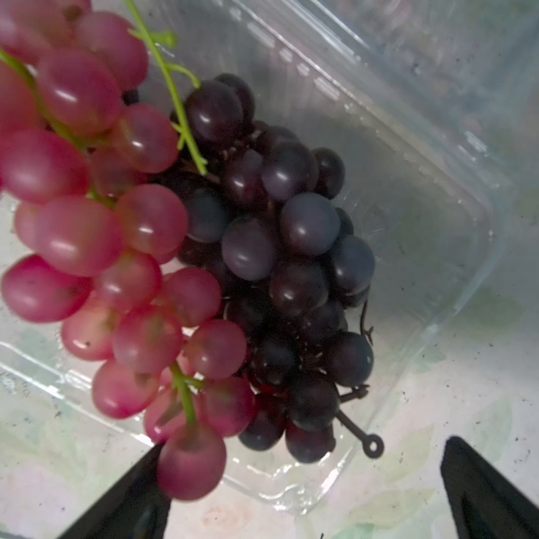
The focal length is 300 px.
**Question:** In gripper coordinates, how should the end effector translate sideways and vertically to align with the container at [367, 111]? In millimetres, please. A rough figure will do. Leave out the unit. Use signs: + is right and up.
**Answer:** [30, 89]

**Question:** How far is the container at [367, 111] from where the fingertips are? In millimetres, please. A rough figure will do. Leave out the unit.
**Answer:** 134

